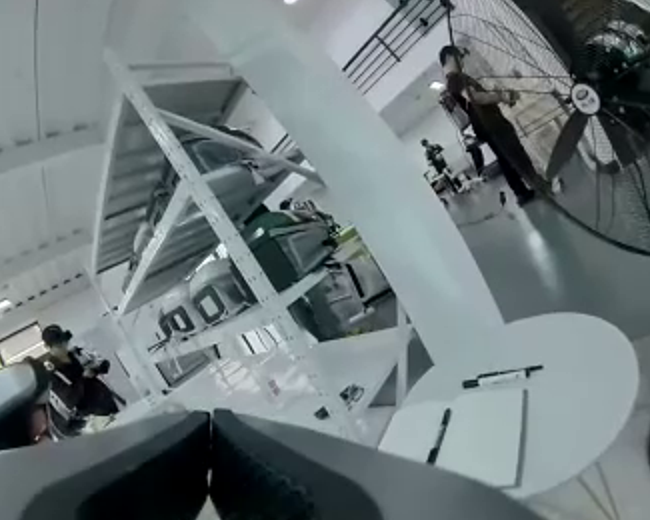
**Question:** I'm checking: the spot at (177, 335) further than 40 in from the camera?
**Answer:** yep

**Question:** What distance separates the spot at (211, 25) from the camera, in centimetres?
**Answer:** 97.8 cm

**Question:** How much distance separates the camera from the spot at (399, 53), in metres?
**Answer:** 5.244 m

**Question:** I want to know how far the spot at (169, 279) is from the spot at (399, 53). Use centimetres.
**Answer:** 585.4 cm

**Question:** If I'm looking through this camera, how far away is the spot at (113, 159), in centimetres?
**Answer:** 95.7 cm

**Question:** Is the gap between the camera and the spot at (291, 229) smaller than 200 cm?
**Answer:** yep

